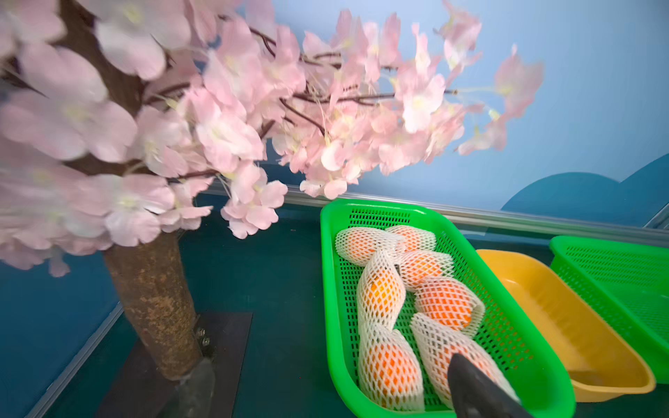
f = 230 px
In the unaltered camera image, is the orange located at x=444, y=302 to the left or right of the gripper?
Right
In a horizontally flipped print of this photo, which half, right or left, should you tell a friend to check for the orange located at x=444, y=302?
Left
